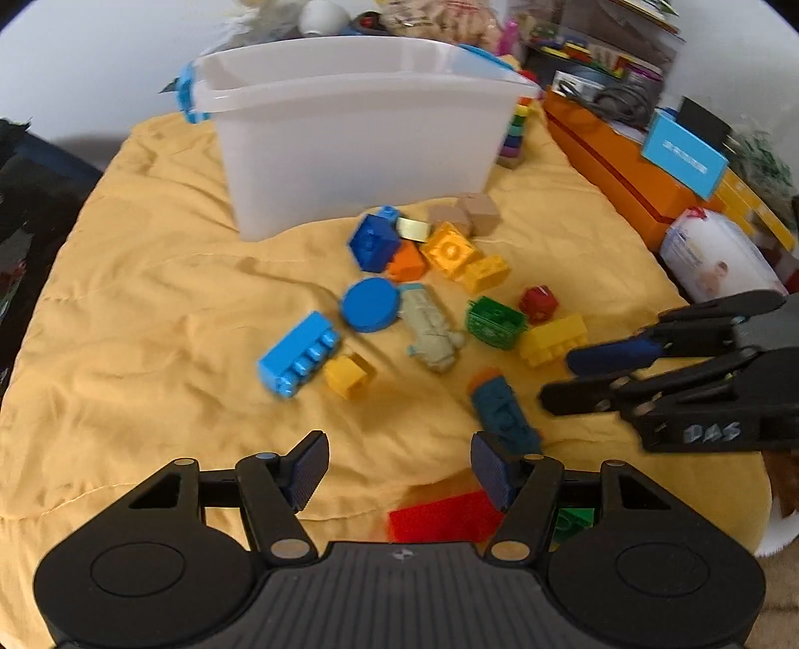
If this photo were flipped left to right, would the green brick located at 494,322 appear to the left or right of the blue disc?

left

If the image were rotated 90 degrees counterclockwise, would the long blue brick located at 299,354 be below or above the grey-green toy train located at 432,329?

below

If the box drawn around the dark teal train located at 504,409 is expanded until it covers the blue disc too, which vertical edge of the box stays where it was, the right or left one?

right

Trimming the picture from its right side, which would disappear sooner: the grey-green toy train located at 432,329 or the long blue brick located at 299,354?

the grey-green toy train

